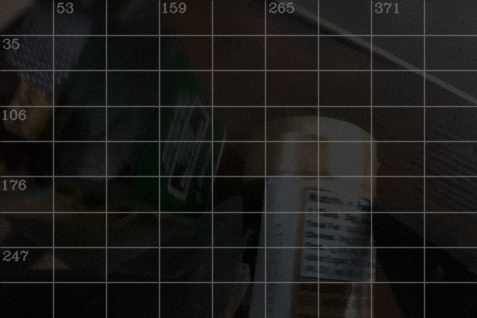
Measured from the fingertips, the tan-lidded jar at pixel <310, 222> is 2.1 cm away.
